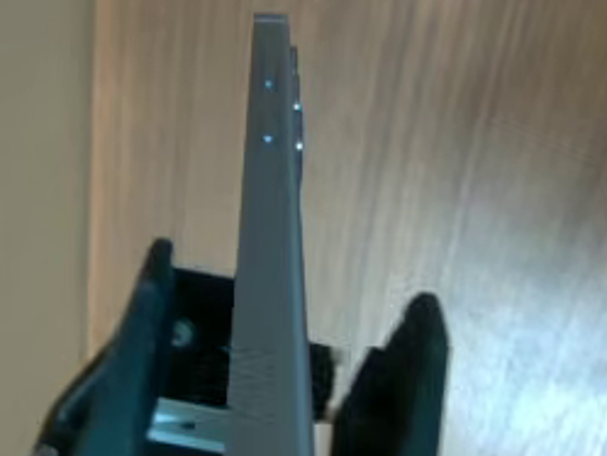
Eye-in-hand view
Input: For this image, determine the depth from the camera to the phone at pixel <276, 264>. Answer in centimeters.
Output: 10.4 centimeters
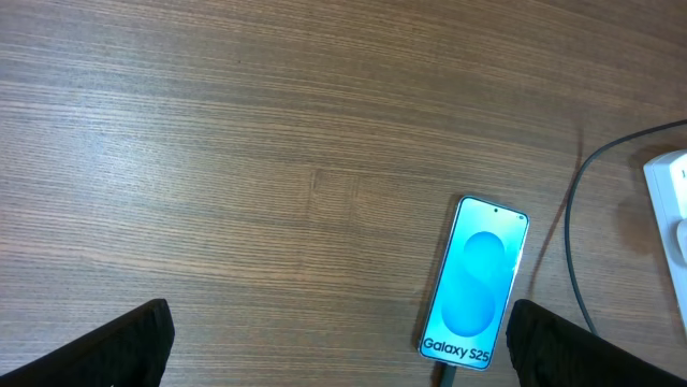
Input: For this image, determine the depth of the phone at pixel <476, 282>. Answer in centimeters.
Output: 30.9 centimeters
